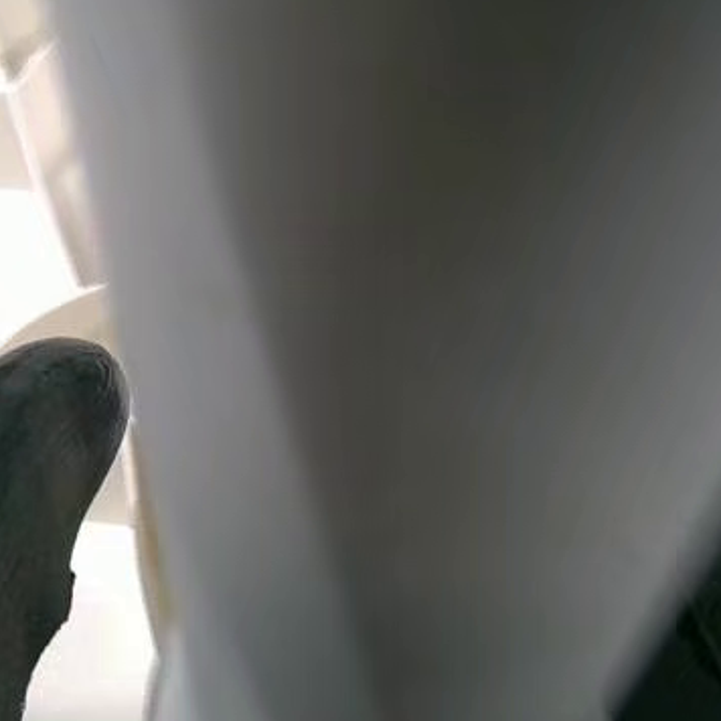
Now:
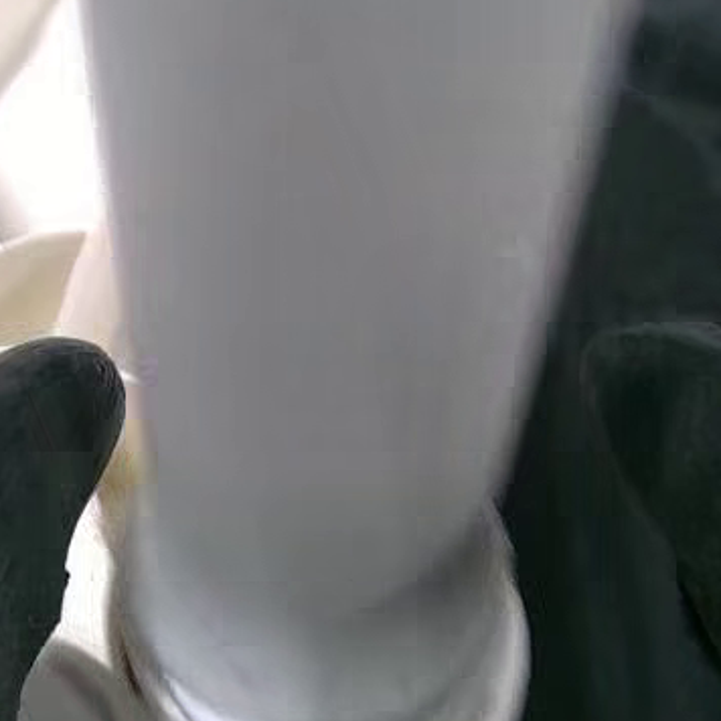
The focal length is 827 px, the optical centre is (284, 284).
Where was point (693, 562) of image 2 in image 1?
on the gripper
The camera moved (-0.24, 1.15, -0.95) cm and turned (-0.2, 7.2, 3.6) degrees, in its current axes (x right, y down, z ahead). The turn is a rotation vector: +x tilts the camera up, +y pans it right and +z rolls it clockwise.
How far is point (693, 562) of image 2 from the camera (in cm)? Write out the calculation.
Match in image 1: it moves with the camera, so can't triangulate
Depth by eye ≈ 7.8 cm
